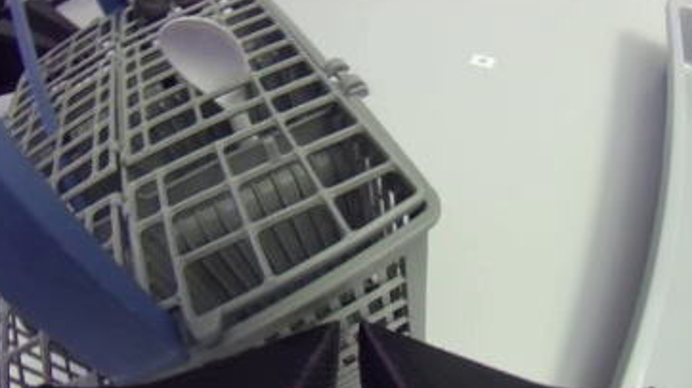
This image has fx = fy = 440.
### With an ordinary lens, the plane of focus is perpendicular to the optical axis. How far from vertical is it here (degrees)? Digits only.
51

